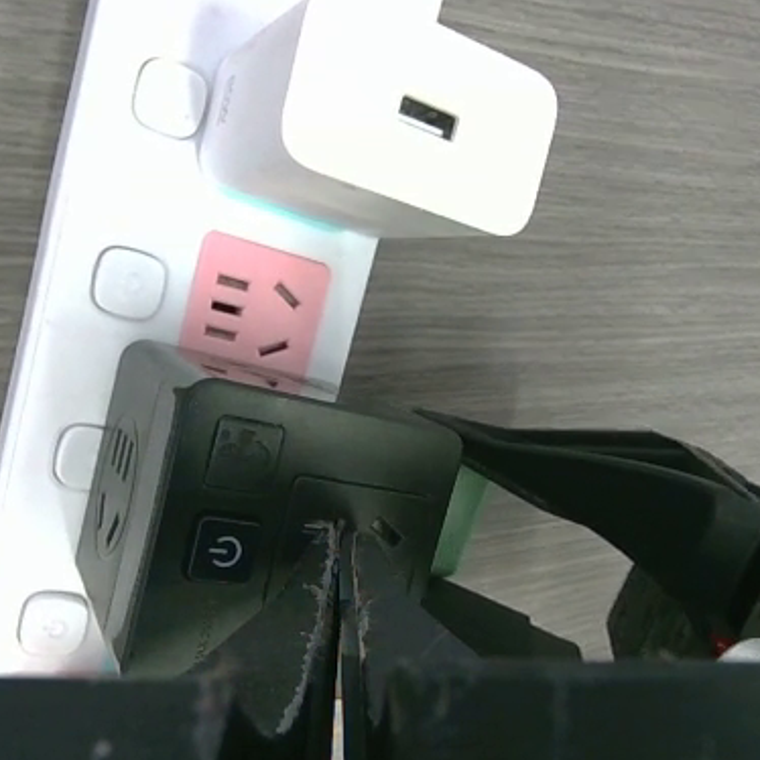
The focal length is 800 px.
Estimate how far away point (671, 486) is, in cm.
16.5
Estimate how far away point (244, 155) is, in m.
0.159
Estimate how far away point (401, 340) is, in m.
0.247
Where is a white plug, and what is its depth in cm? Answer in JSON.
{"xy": [360, 116], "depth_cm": 13.9}
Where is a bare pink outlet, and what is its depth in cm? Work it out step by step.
Location: (257, 301)
Opposite edges: (192, 288), (320, 322)
Span in pixels = √((320 - 192)² + (322 - 288)²) = 132 px
Physical span ≈ 3.3 cm
Depth = focal length · physical span / span in pixels = 800 · 3.3 / 132 = 20.0 cm
